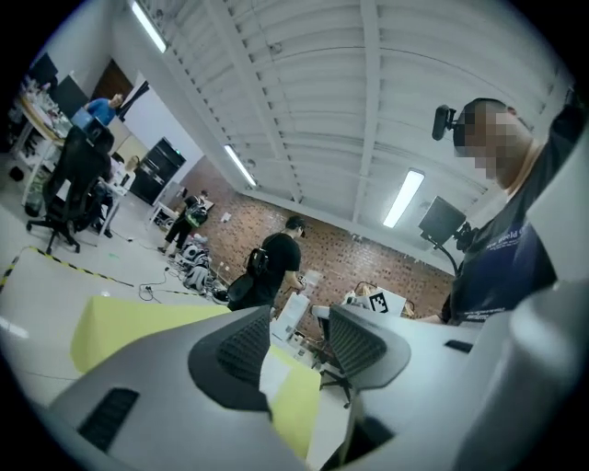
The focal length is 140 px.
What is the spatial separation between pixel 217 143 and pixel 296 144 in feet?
7.222

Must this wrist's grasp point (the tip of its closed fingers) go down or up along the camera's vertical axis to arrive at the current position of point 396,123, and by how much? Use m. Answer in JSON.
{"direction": "up", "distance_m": 1.313}

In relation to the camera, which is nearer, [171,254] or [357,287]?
[357,287]

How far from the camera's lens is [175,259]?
237.6 cm

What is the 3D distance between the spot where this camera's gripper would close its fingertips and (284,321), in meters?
2.531

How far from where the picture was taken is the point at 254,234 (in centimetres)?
347.6

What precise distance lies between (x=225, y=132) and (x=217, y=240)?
2829mm

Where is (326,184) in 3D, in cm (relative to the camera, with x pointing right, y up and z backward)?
(55.8, 106.1, -267.1)

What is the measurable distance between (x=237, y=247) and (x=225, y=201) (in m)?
1.903

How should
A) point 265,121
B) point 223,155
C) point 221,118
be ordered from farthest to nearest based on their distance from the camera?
point 223,155 → point 221,118 → point 265,121

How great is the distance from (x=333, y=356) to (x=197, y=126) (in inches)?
215.46

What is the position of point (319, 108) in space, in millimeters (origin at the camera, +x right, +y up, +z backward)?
(269, 1633, -1374)

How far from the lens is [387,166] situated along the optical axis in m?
1.631

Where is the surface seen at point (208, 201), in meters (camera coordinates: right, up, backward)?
(-3.309, 1.295, -4.521)

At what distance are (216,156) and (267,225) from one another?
2.346 meters

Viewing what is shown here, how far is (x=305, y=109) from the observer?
1.463 metres

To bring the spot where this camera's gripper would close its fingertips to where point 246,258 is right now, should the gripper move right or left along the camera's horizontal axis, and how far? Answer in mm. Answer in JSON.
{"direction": "left", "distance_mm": 1280}

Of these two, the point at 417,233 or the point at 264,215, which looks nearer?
the point at 417,233

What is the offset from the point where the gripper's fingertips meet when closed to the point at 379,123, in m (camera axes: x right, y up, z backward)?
(0.927, 1.364, -1.094)

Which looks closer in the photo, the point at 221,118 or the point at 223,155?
the point at 221,118

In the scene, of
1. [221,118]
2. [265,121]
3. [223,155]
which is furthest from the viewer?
[223,155]

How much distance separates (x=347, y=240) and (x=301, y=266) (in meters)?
1.108

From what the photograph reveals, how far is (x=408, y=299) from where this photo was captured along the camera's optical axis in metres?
2.074

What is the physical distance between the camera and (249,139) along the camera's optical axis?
8.044ft

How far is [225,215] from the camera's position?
4025 millimetres

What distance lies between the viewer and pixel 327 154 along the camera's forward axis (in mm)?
2006

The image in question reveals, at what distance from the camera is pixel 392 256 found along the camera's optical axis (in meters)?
2.478
